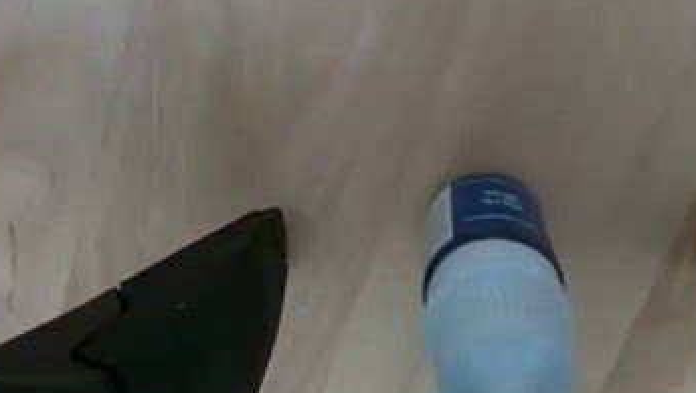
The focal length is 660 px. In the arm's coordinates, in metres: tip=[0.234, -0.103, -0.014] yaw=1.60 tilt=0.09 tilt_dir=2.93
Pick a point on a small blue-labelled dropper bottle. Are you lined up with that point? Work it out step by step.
Small blue-labelled dropper bottle: pixel (490, 304)
Where the gripper would land: (490, 219)
Gap right in the picture ≈ -0.004 m
Gap up in the picture ≈ 0.002 m
Picture right, in the arm's axes = (cos(yaw), sin(yaw)) = (cos(1.60), sin(1.60)) = (-0.029, 1.000)
Picture up, in the arm's axes = (-sin(yaw), cos(yaw)) = (-1.000, -0.029)
Move = gap right · picture right + gap up · picture up = -0.004 · (-0.029, 1.000) + 0.002 · (-1.000, -0.029) = (-0.002, -0.004) m
Target = tip + move = (0.234, -0.103) + (-0.002, -0.004) = (0.232, -0.107) m
Length of the move = √((-0.002)² + (-0.004)²) = 0.004 m
Lined up (within 0.02 m)? 0.004 < 0.02, so yes
